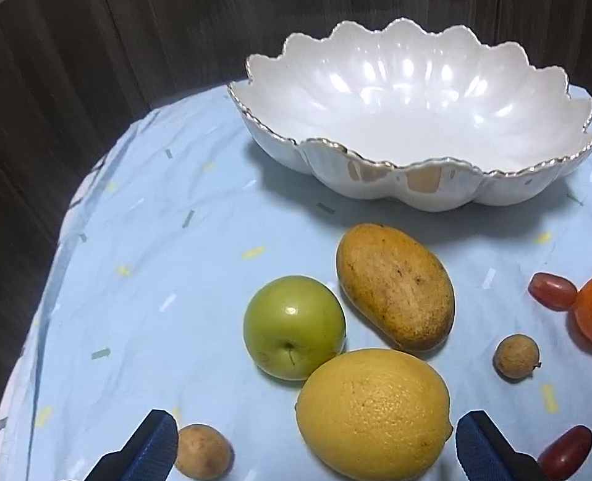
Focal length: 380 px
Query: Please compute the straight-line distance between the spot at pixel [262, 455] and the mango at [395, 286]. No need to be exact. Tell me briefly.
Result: Around 4 inches, point to point.
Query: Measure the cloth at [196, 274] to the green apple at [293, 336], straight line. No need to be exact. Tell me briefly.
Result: About 4 inches, straight-line.
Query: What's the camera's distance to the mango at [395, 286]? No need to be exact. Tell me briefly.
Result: About 7 inches from the camera.
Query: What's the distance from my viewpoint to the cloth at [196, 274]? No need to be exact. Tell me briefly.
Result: 9 inches or so.
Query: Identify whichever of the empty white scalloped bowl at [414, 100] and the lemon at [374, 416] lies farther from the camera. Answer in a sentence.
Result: The empty white scalloped bowl is farther.
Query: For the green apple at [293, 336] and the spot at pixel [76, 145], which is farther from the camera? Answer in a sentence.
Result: I think the spot at pixel [76, 145].
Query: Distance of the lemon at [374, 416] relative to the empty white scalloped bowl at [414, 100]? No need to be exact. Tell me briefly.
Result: About 12 inches apart.
